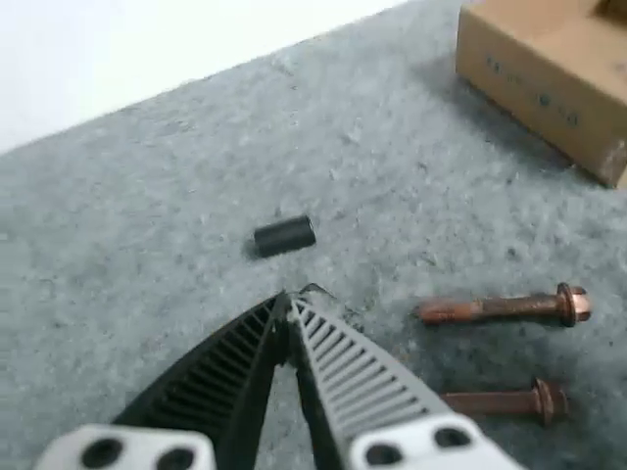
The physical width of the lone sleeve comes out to 0.02 metres.
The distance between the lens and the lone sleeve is 0.26 metres.
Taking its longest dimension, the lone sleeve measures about 0.03 metres.
